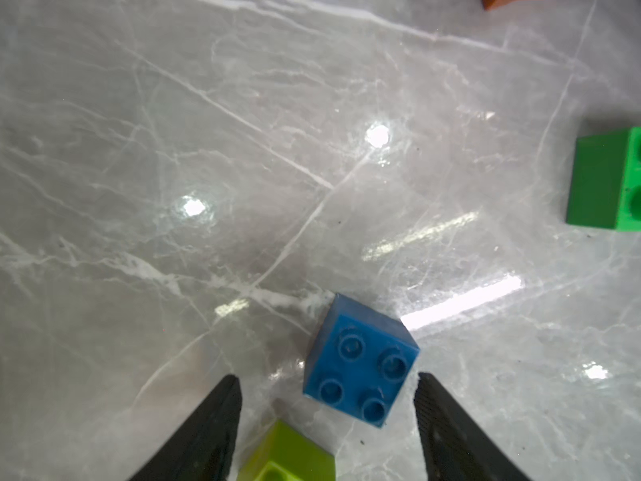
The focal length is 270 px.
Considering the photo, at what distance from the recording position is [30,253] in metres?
0.11

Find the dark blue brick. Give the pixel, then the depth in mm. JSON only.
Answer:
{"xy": [359, 371], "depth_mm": 95}

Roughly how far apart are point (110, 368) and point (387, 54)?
0.16 m

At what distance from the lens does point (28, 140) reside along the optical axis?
0.10 metres

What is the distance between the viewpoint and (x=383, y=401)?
0.09 m

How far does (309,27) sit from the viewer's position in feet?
0.32

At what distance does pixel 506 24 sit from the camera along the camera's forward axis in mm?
95

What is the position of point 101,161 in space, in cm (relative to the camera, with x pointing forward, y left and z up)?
(10.4, 8.2, 2.8)

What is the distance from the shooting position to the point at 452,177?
0.10 meters

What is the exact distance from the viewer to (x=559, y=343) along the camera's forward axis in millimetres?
113

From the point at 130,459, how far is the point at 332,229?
129 millimetres

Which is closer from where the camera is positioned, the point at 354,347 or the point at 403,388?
the point at 354,347

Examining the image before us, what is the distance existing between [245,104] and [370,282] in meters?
0.08

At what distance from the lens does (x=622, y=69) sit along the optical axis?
0.319ft

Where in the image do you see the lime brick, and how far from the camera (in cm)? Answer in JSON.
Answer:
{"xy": [287, 454], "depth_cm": 10.7}

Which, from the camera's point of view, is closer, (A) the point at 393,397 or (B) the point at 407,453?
(A) the point at 393,397

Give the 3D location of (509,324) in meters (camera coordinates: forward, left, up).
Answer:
(0.112, -0.080, -0.033)

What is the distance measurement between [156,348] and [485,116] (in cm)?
15.7

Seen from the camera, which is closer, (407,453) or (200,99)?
(200,99)
